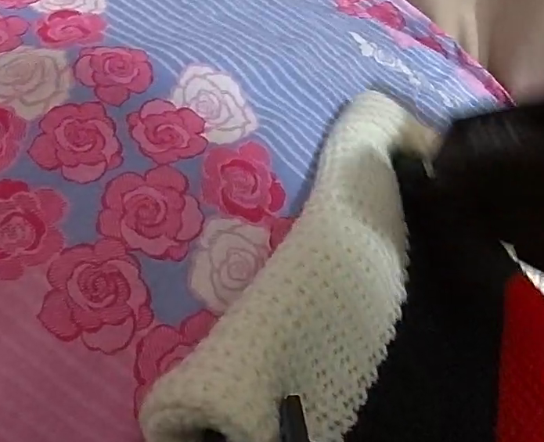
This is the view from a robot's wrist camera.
distance from camera to the spot at pixel column 127, row 260?
Answer:
14.4 cm
which one is more distant the spot at pixel column 154, row 226 or the spot at pixel column 379, row 134
Answer:
the spot at pixel column 379, row 134
Tell me the distance from the camera to the spot at pixel column 24, row 188.
Answer:
14.0 cm
Estimate the camera's range to the spot at pixel column 244, row 77.
Answer:
21.5 cm
